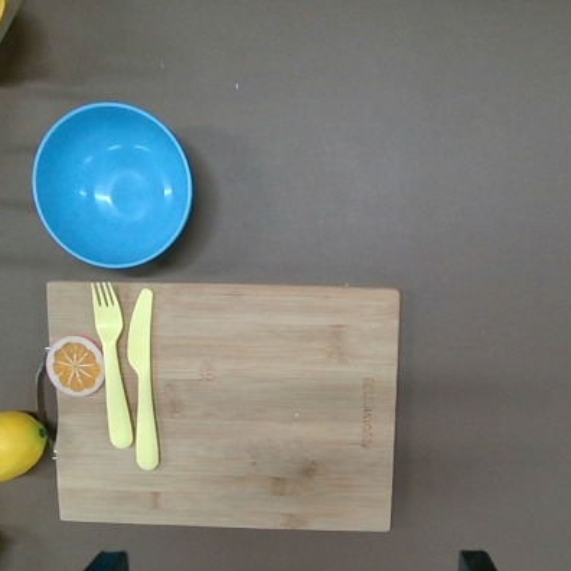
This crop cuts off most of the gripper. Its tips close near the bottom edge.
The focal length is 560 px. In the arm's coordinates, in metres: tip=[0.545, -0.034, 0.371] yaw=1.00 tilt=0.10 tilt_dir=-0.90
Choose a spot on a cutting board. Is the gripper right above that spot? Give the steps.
Cutting board: at (276, 375)
Where the gripper would land: (331, 349)
Error right in the image ≈ -0.053 m
Error up in the image ≈ -0.025 m
Image right, in the arm's axes = (cos(yaw), sin(yaw)) = (cos(1.00), sin(1.00)) = (0.540, 0.841)
Image up, in the arm's axes = (-sin(yaw), cos(yaw)) = (-0.841, 0.540)
Move = error right × image right + error up × image up = -0.053 × (0.540, 0.841) + (-0.025) × (-0.841, 0.540) = (-0.008, -0.058) m
Target = tip + move = (0.545, -0.034) + (-0.008, -0.058) = (0.537, -0.092) m
Length of the move = √((-0.008)² + (-0.058)²) = 0.059 m
Lined up (within 0.02 m)? 0.059 ≥ 0.02, so no
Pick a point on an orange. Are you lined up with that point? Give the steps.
Orange: at (74, 359)
Where the gripper would land: (331, 349)
Error right in the image ≈ -0.243 m
Error up in the image ≈ -0.006 m
Image right, in the arm's axes = (cos(yaw), sin(yaw)) = (cos(1.00), sin(1.00)) = (0.540, 0.841)
Image up, in the arm's axes = (-sin(yaw), cos(yaw)) = (-0.841, 0.540)
Move = error right × image right + error up × image up = -0.243 × (0.540, 0.841) + (-0.006) × (-0.841, 0.540) = (-0.126, -0.208) m
Target = tip + move = (0.545, -0.034) + (-0.126, -0.208) = (0.419, -0.242) m
Length of the move = √((-0.126)² + (-0.208)²) = 0.243 m
Lined up (within 0.02 m)? 0.243 ≥ 0.02, so no
